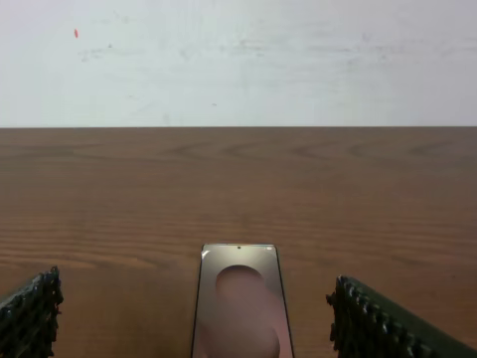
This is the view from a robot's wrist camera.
**Question:** is the phone on the gripper's right side
**Answer:** Yes.

**Question:** To point my fingers straight at the phone, up or down in my image?
**Answer:** Down.

**Question:** How far ahead of the fingertips, in the direction they point, is the phone, in cm?
**Answer:** About 12 centimeters.

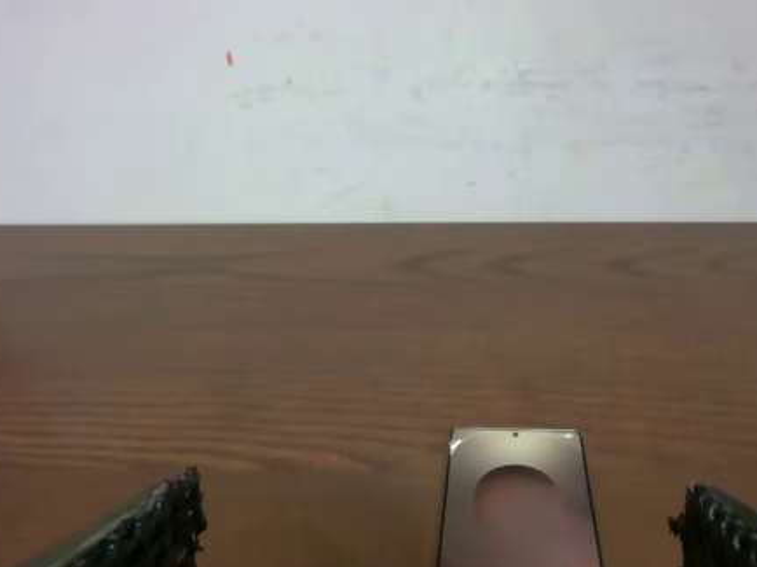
**Question:** is the phone on the gripper's right side
**Answer:** Yes.

**Question:** To point my fingers straight at the phone, up or down in my image?
**Answer:** Down.

**Question:** How far ahead of the fingertips, in the direction they point, is the phone, in cm?
**Answer:** About 12 centimeters.

